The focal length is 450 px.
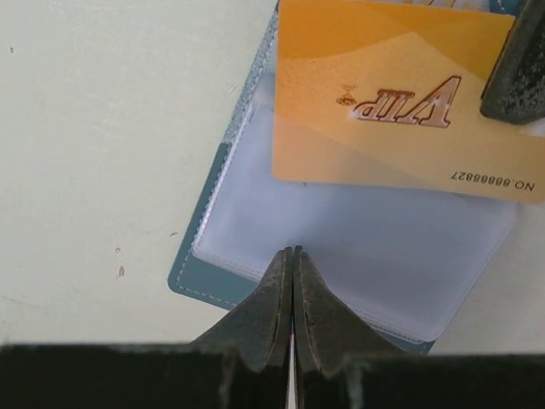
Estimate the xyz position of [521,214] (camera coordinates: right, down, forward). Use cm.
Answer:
(9.2, 0.4, 16.0)

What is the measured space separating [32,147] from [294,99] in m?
0.087

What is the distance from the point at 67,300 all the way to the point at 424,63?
147 millimetres

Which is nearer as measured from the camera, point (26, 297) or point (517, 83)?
point (517, 83)

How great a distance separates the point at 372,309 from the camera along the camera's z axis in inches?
6.21

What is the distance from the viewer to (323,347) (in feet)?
0.236

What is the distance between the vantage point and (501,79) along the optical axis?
0.109 m

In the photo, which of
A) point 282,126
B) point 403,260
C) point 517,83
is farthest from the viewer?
point 403,260

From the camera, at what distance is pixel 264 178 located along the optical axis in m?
0.142

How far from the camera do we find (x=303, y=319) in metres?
0.088

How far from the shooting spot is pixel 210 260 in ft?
0.507

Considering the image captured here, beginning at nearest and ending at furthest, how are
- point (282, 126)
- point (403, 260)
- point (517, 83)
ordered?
1. point (517, 83)
2. point (282, 126)
3. point (403, 260)

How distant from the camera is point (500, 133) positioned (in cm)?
12.2

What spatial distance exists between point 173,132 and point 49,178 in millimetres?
45

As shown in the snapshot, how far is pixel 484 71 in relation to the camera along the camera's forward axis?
4.50 inches

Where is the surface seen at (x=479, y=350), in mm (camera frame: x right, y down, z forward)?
(87, 62, 183)

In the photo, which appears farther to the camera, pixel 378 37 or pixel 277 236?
pixel 277 236

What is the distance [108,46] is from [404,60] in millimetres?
87

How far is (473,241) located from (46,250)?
0.149 m

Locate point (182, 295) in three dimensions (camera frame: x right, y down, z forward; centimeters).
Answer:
(-3.4, 3.4, 17.0)

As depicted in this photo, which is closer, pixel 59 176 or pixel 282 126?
pixel 282 126

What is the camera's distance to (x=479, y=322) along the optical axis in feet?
0.582

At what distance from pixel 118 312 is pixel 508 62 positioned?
0.153 meters
